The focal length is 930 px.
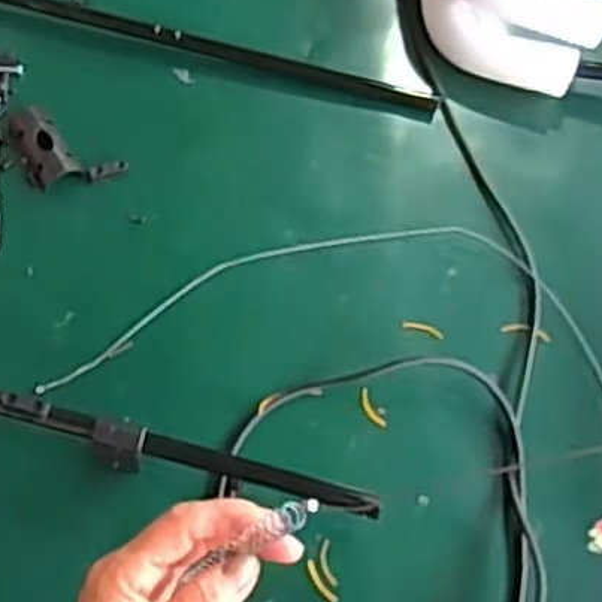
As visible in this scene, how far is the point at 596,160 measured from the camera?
2.958ft

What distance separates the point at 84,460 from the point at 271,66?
0.41 meters

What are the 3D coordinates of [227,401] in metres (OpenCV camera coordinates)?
(-0.058, 0.077, 0.737)

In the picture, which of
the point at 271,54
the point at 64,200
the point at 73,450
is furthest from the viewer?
the point at 271,54

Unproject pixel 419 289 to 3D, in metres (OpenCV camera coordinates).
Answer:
(0.097, -0.012, 0.801)

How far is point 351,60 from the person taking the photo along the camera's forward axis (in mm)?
891

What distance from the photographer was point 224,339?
75.8cm

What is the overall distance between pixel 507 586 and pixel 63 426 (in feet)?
1.10

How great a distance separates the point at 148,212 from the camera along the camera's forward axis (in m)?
0.80

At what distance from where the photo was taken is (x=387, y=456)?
0.74 metres

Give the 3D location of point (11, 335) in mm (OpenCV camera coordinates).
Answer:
(-234, 28, 740)

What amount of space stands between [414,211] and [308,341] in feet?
0.53

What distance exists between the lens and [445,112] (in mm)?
874

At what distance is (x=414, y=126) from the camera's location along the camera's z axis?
2.851 ft

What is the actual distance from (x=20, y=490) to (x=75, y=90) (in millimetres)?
360

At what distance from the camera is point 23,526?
2.266 ft

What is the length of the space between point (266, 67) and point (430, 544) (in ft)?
1.47

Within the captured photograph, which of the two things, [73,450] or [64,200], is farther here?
[64,200]

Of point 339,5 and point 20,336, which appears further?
point 339,5

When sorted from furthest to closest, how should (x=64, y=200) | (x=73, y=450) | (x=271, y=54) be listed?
(x=271, y=54) > (x=64, y=200) > (x=73, y=450)

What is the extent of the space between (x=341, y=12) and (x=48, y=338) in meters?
0.43

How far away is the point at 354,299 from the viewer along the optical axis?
0.79 meters

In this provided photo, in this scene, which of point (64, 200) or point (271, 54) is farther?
point (271, 54)
